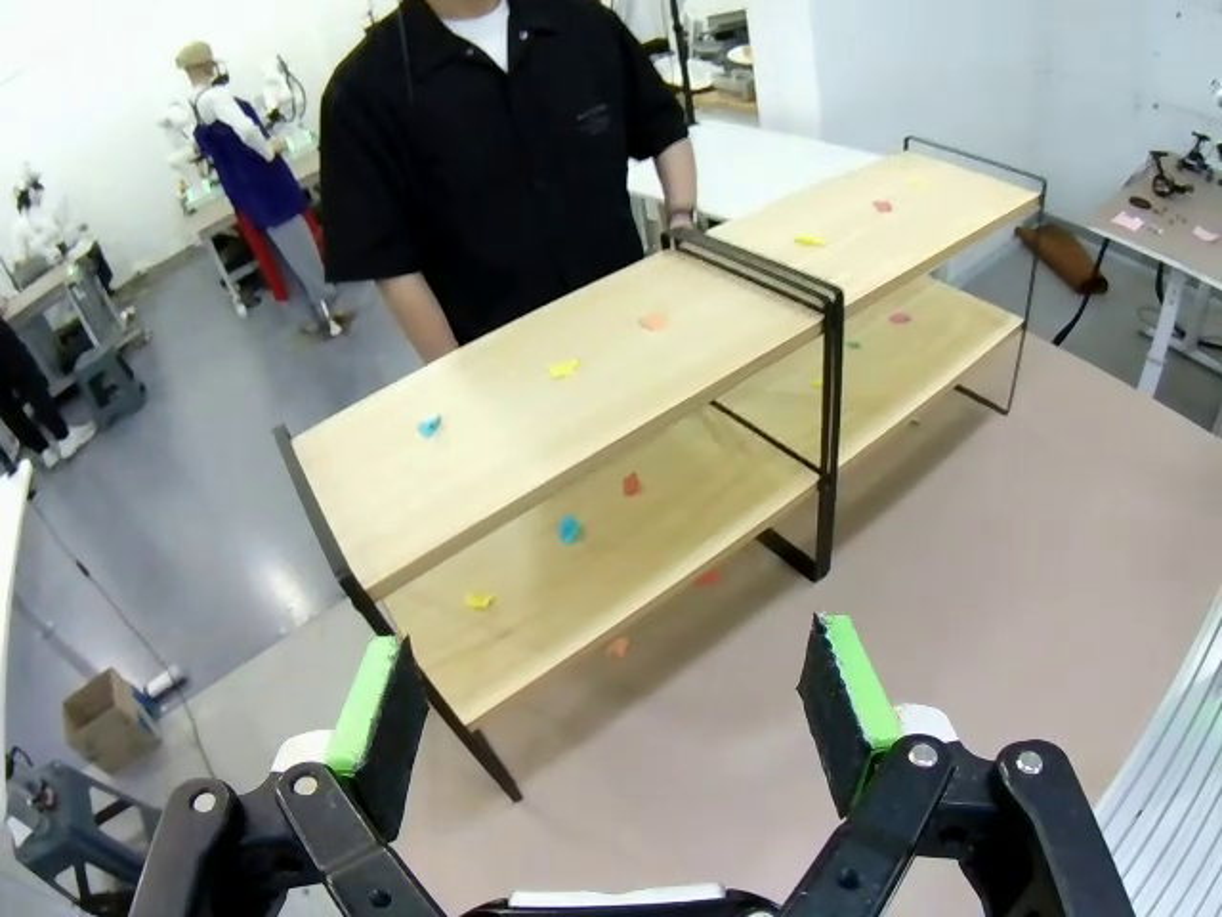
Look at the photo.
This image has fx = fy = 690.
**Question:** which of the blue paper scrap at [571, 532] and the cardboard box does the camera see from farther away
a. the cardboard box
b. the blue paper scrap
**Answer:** a. the cardboard box

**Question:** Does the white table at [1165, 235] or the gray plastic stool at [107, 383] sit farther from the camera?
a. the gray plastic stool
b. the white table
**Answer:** a. the gray plastic stool

